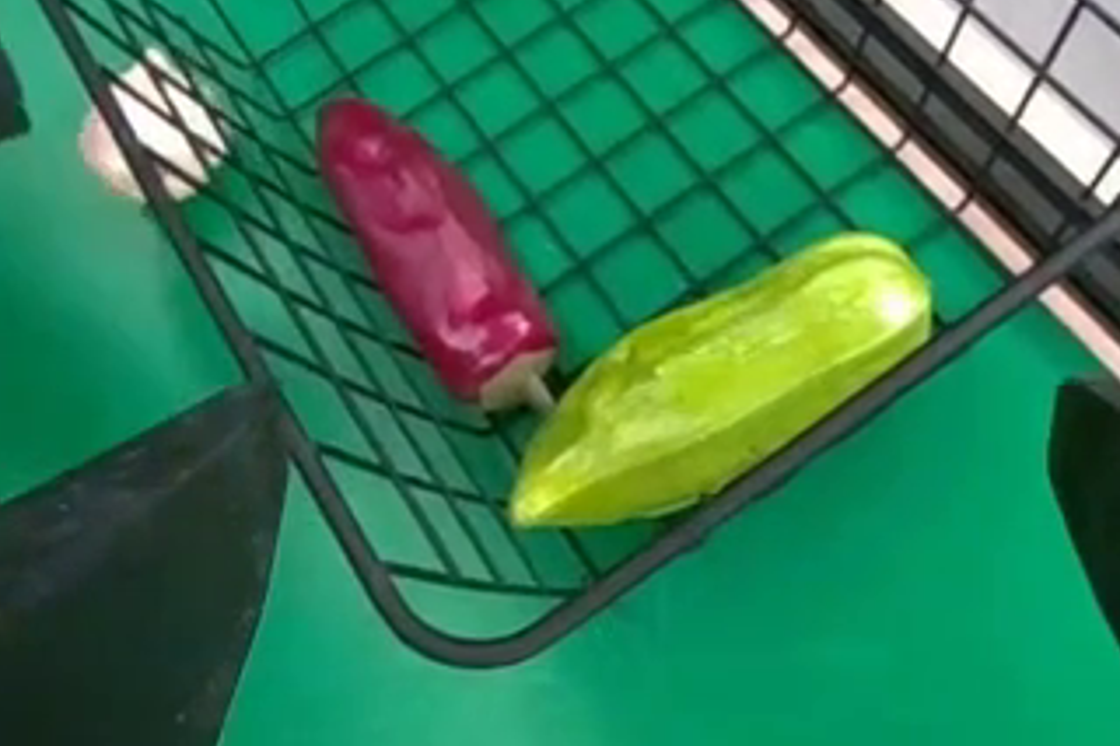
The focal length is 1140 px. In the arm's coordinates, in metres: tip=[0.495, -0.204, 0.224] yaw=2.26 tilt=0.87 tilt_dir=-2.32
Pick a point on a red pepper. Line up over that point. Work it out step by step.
Red pepper: pixel (470, 306)
Where the gripper would land: (745, 706)
Error right in the picture ≈ -0.072 m
Error up in the picture ≈ 0.106 m
Picture right, in the arm's axes = (cos(yaw), sin(yaw)) = (cos(2.26), sin(2.26)) = (-0.636, 0.772)
Picture up, in the arm's axes = (-sin(yaw), cos(yaw)) = (-0.772, -0.636)
Move = error right * picture right + error up * picture up = -0.072 * (-0.636, 0.772) + 0.106 * (-0.772, -0.636) = (-0.036, -0.123) m
Goal = tip + move = (0.495, -0.204) + (-0.036, -0.123) = (0.459, -0.327) m
Distance to move = sqrt((-0.036)^2 + (-0.123)^2) = 0.128 m
Lined up already (within 0.02 m)? 0.128 >= 0.02, so no
